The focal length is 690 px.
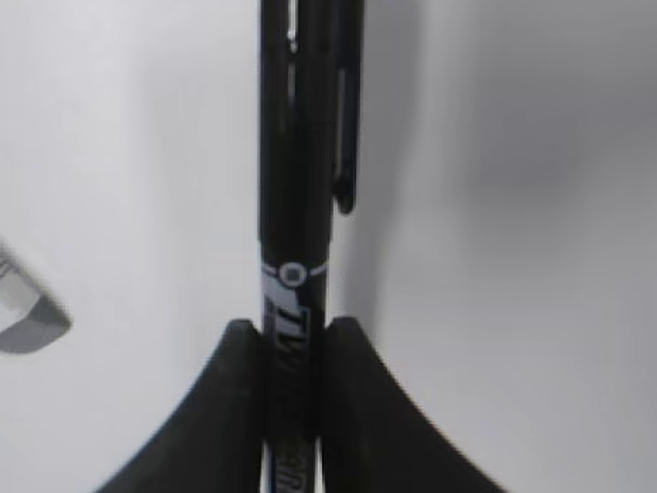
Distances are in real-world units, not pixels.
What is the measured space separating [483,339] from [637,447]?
5.8cm

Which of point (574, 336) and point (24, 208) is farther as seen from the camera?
point (574, 336)

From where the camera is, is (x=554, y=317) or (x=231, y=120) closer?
(x=231, y=120)

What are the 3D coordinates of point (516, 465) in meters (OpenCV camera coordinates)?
(0.052, 0.061, 0.198)

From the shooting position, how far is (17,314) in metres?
0.160

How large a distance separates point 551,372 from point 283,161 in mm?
119

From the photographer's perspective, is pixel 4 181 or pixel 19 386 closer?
pixel 4 181

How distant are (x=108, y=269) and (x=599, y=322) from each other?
0.120 metres

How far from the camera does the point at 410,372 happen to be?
0.594 feet

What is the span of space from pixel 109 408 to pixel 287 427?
0.094 meters

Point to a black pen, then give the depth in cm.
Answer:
(296, 198), 9.3 cm

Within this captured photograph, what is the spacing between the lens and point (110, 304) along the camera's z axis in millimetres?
170

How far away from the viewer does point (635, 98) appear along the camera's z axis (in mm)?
145

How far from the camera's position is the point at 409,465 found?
0.077 meters

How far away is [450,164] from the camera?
15.2 centimetres

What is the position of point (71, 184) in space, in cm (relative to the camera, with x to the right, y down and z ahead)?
(-5.7, -1.4, 15.3)

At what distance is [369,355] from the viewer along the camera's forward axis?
0.104 m

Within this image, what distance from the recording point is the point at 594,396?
0.609 feet
